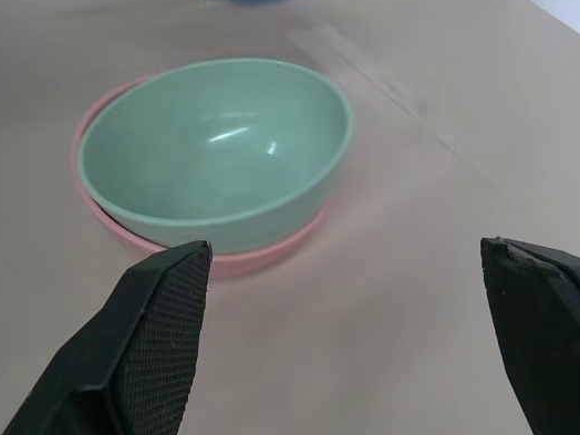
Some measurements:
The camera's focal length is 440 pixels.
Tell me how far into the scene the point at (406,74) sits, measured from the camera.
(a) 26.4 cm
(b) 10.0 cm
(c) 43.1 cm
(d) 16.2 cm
(c) 43.1 cm

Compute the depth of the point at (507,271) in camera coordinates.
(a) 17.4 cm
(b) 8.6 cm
(b) 8.6 cm

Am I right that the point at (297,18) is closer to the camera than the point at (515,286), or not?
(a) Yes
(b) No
(b) No

